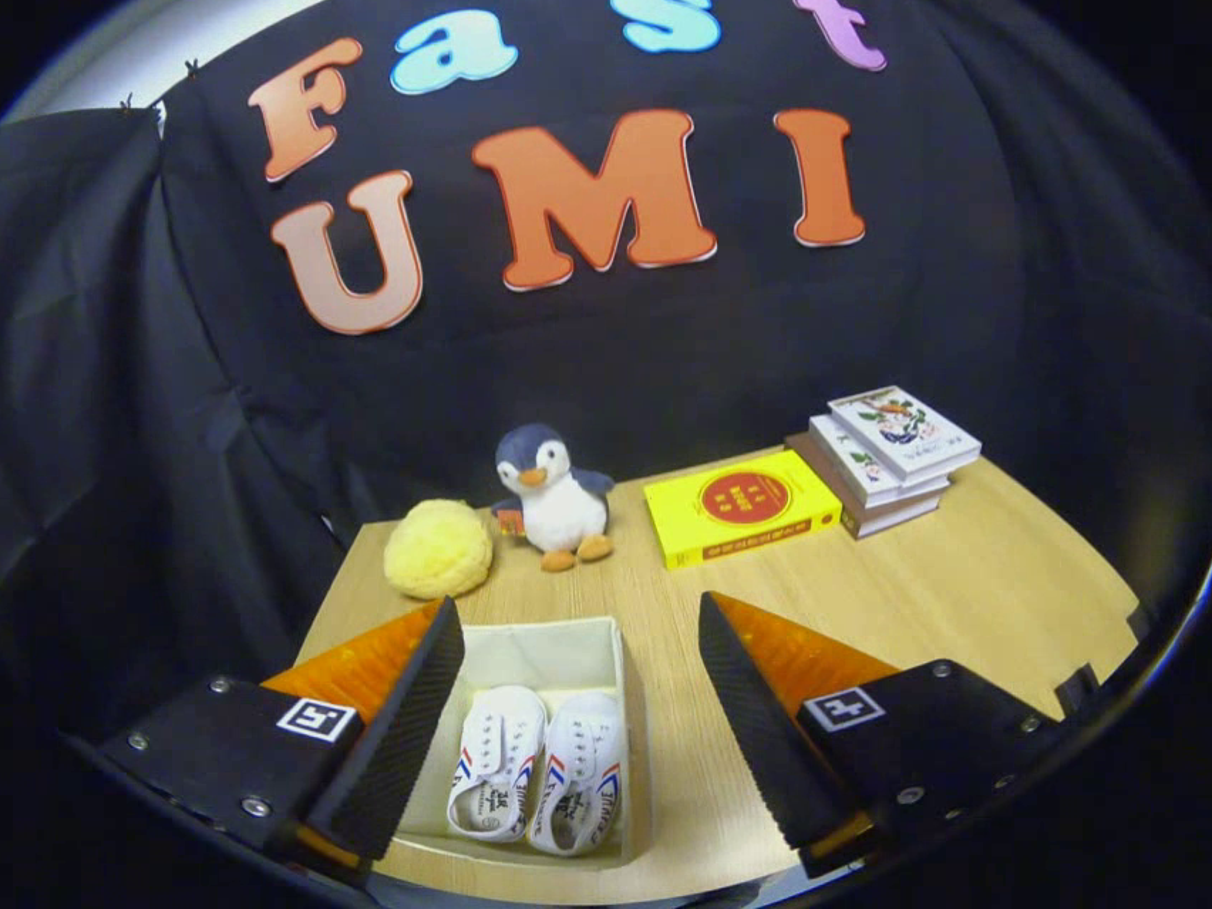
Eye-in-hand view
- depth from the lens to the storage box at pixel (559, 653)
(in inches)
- Depth: 14.4 in.
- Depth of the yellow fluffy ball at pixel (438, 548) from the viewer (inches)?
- Depth: 22.5 in.
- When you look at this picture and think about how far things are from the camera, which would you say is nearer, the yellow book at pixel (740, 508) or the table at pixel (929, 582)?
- The closer one is the table.
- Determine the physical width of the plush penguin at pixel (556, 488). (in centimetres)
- It measures about 12.2 cm.
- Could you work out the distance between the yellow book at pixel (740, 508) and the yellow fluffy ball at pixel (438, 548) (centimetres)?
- Roughly 41.8 cm.
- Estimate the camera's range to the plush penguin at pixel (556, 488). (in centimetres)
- The plush penguin at pixel (556, 488) sits about 61.3 cm away.
